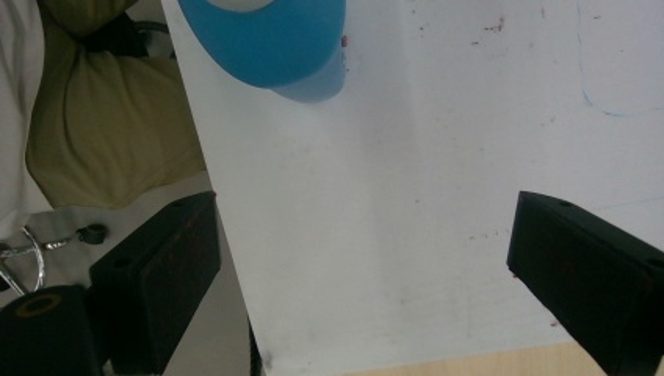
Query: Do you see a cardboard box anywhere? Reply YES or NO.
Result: NO
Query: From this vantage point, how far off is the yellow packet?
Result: I'd need a view that shows the yellow packet, and this one doesn't.
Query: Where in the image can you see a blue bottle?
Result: (x=267, y=43)
